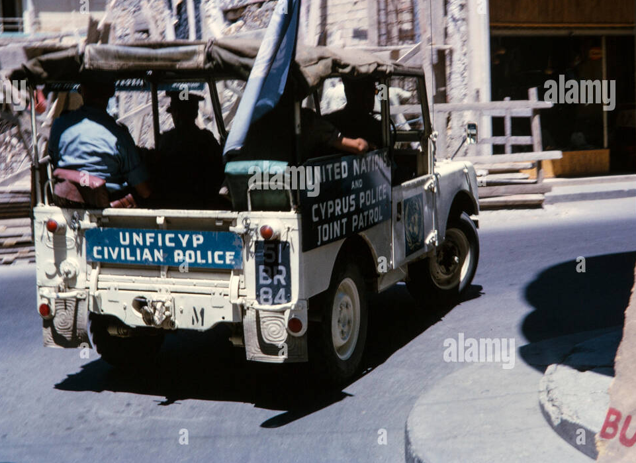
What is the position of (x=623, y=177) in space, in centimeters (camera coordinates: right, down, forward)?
(584, -104, 1703)

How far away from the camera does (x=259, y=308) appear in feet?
16.9

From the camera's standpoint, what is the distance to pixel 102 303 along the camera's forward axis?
559 cm

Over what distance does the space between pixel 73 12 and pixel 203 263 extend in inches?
1529

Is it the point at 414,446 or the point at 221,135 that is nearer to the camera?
the point at 414,446

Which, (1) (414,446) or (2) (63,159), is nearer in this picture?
(1) (414,446)

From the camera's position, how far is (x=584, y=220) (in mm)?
12752

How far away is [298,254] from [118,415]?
1514 mm

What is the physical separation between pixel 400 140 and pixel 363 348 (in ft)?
7.77

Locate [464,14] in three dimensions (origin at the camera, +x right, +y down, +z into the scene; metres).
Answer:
(2.71, -4.00, 16.21)

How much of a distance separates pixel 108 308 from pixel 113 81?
158cm

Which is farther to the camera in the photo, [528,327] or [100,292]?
[528,327]

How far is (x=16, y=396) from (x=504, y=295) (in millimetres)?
4398

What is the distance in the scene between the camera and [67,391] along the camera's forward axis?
585cm

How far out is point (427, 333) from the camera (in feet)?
22.9

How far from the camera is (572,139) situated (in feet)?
59.7

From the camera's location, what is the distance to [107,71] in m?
5.73

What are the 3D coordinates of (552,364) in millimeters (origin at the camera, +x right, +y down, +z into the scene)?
(1352, 766, 5132)

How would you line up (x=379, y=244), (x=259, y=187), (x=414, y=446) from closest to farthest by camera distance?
(x=414, y=446), (x=259, y=187), (x=379, y=244)

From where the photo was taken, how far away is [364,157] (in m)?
5.94

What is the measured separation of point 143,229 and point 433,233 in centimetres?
267

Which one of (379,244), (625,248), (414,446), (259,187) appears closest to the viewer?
(414,446)

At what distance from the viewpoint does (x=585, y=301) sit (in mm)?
7754
